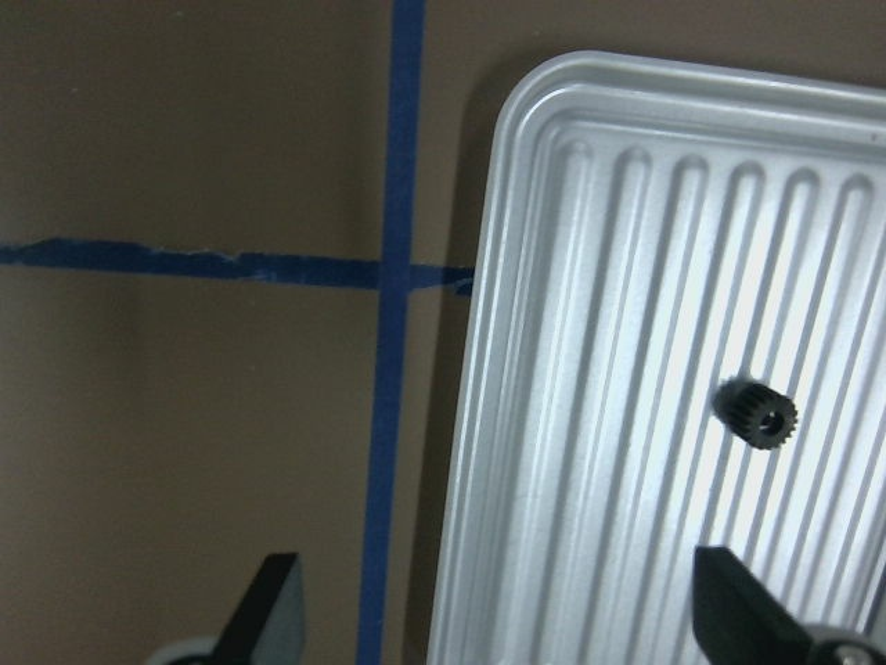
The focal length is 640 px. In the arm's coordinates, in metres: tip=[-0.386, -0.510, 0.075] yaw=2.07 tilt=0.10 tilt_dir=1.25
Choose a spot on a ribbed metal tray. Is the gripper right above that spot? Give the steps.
Ribbed metal tray: at (684, 238)
Spot straight below the gripper: (465, 458)
Gap right in the image ≈ 0.077 m
Gap up in the image ≈ 0.076 m
Image right, in the arm's axes = (cos(yaw), sin(yaw)) = (cos(2.07), sin(2.07)) = (-0.479, 0.878)
Image up, in the arm's axes = (-sin(yaw), cos(yaw)) = (-0.878, -0.479)
Move = gap right * image right + gap up * image up = 0.077 * (-0.479, 0.878) + 0.076 * (-0.878, -0.479) = (-0.104, 0.031) m
New position = tip + move = (-0.386, -0.510) + (-0.104, 0.031) = (-0.490, -0.479) m
Length of the move = sqrt((-0.104)^2 + 0.031^2) = 0.109 m
Lined up (within 0.02 m)? 0.109 >= 0.02, so no
